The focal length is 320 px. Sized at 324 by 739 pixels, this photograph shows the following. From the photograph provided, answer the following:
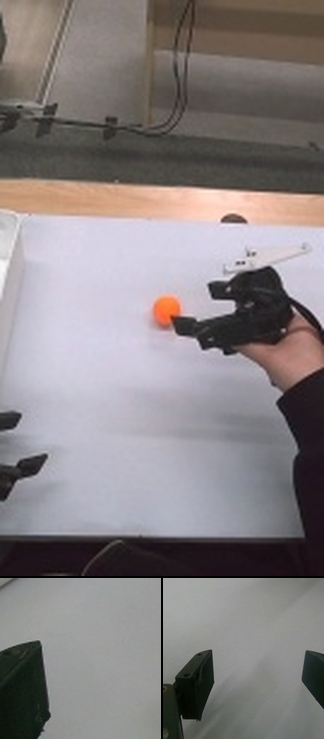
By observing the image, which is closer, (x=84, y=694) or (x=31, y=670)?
(x=31, y=670)

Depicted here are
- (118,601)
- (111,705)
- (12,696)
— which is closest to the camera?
(12,696)

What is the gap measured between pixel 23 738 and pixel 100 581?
0.765ft

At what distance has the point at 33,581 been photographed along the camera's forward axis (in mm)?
328

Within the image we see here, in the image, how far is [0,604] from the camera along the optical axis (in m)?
0.324

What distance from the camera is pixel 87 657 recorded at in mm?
255

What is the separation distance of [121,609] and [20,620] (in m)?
0.093

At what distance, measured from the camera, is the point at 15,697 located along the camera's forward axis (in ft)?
0.277

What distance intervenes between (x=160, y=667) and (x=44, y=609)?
12.7 cm

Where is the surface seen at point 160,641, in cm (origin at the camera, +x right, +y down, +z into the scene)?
(6.2, -1.4, 24.1)

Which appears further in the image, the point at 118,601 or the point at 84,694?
the point at 118,601

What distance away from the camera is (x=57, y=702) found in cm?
24.2

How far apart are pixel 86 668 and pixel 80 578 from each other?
103 mm

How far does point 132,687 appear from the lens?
0.227 m

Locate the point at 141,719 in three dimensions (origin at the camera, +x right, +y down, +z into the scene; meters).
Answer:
(0.042, 0.042, 0.211)

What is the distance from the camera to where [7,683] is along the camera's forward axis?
0.081m

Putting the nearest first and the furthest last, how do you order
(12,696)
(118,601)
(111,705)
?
(12,696) < (111,705) < (118,601)

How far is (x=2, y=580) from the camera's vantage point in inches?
12.83

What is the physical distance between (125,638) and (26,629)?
3.61 inches

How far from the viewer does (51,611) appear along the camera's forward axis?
0.972 ft

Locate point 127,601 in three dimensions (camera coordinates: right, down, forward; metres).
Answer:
(0.041, -0.049, 0.274)

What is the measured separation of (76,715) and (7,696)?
153 mm
